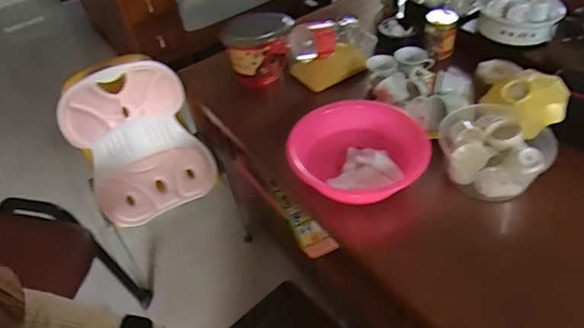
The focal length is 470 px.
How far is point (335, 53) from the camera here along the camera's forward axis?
4.500ft

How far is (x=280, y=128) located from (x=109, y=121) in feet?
1.685

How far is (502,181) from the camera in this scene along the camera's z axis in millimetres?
1029

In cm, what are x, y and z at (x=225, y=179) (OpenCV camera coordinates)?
(-21.0, 4.9, 148.7)

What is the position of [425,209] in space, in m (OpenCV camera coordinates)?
(0.331, 0.113, 1.174)

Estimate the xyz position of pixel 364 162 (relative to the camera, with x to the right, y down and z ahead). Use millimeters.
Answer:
(168, -3, 1091)

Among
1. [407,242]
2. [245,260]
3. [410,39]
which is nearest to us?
[407,242]

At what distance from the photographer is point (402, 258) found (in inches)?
46.20

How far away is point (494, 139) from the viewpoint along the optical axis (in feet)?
3.592

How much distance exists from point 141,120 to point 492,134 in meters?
1.004

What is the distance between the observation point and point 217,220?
1635mm

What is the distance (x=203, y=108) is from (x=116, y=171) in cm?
35.6

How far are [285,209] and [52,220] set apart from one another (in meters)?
0.583

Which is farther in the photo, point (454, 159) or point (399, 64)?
point (399, 64)

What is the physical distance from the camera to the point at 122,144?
152.0cm

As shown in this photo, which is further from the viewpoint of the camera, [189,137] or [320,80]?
[189,137]

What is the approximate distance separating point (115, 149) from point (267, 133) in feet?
1.633

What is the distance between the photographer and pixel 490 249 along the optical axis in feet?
3.643

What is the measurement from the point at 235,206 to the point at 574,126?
1.010 metres

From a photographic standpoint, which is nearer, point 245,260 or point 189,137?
point 189,137

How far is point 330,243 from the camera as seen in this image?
1201 millimetres

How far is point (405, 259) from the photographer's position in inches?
46.22

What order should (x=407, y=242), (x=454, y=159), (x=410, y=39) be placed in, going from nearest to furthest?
(x=454, y=159), (x=407, y=242), (x=410, y=39)
